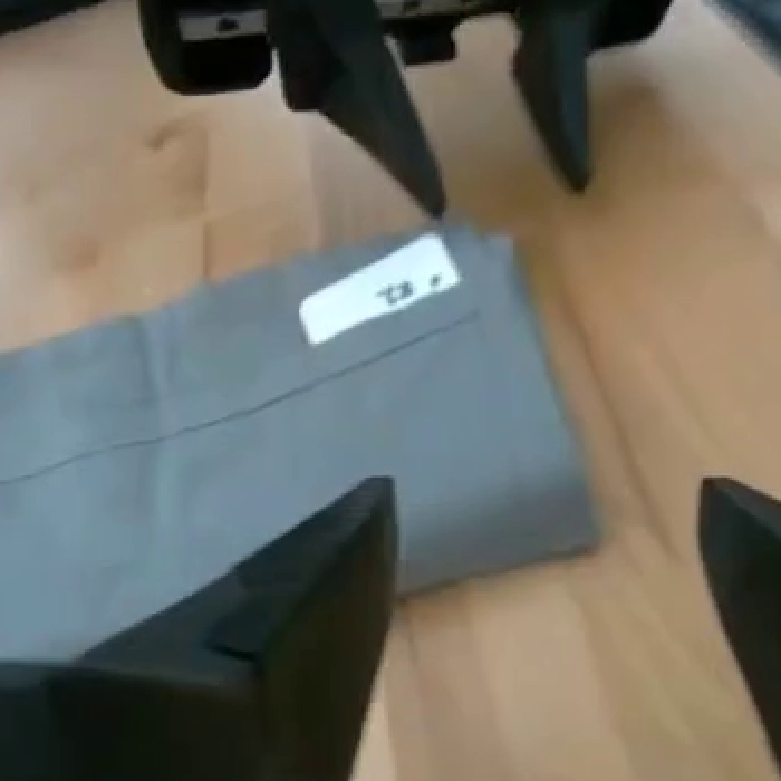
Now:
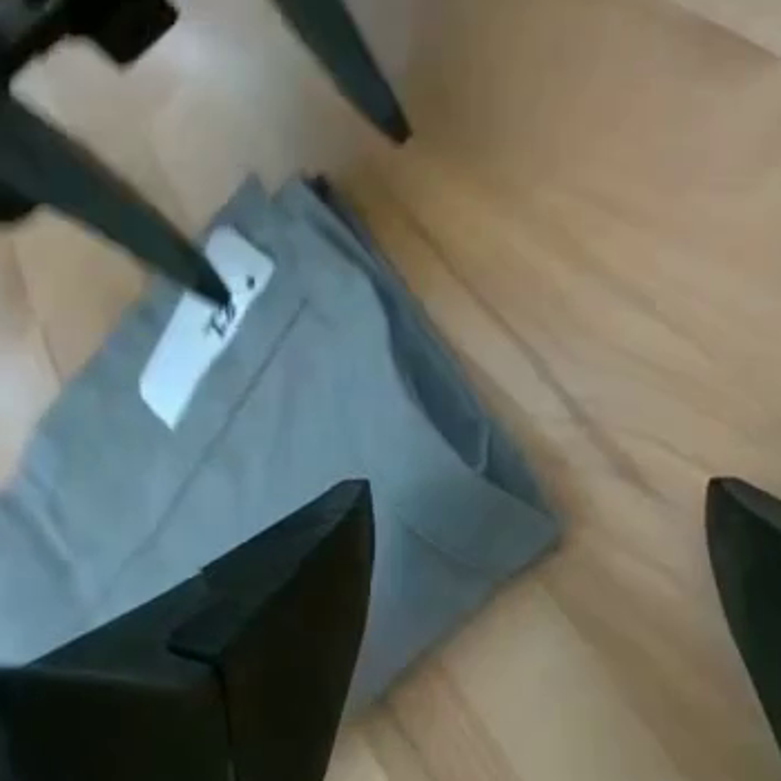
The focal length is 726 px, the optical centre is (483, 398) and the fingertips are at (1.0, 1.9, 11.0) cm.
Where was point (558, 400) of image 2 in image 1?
[623, 465]
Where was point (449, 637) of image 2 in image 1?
[482, 576]
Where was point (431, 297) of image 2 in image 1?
[557, 347]
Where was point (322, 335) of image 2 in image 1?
[476, 340]
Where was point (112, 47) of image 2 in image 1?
[410, 53]
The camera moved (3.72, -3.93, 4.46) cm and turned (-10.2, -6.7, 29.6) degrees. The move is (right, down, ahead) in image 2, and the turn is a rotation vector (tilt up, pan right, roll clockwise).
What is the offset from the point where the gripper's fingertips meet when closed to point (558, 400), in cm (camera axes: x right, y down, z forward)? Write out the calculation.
Match in image 1: (623, 465)
Lens distortion: small
With the camera's turn undone = (623, 465) rotated by (10.2, 6.7, -29.6) degrees = (694, 238)
Shift in y = 238 − 400 = -162 px
Pixels from centre = 238 − 398 = -160 px
Depth = (focal length × move down − pixels from centre × move ahead) / shift = (726 × (-3.93) − (-160) × 4.46) / (-162) = (-2853.18 − (-713.6)) / (-162) = -2139.58 / (-162) = 13.2 cm
Right of the camera = (x − centre x) × depth / focal length = (558 − 483) × 13.2 / 726 = 1.4 cm
Down from the camera = (y − centre y) × depth / focal length = (400 − 398) × 13.2 / 726 = 0.0 cm
Offset = (right, down, depth) − fingertips = (1.4, 0.0, 13.2) − (1.0, 1.9, 11.0) = (0.4, -1.9, 2.2) cm
Between the fingers? no
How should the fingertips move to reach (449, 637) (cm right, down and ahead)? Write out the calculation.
Match in image 1: (482, 576)
Lens distortion: small
With the camera's turn undone = (482, 576) rotated by (10.2, 6.7, -29.6) degrees = (618, 406)
Shift in y = 406 − 637 = -231 px
Pixels from centre = 406 − 398 = 8 px
Depth = (focal length × move down − pixels from centre × move ahead) / shift = (726 × (-3.93) − 8 × 4.46) / (-231) = (-2853.18 − 35.68) / (-231) = -2888.86 / (-231) = 12.5 cm
Right of the camera = (x − centre x) × depth / focal length = (449 − 483) × 12.5 / 726 = -0.6 cm
Down from the camera = (y − centre y) × depth / focal length = (637 − 398) × 12.5 / 726 = 4.1 cm
Offset = (right, down, depth) − fingertips = (-0.6, 4.1, 12.5) − (1.0, 1.9, 11.0) = (-1.6, 2.2, 1.5) cm
Between the fingers? no
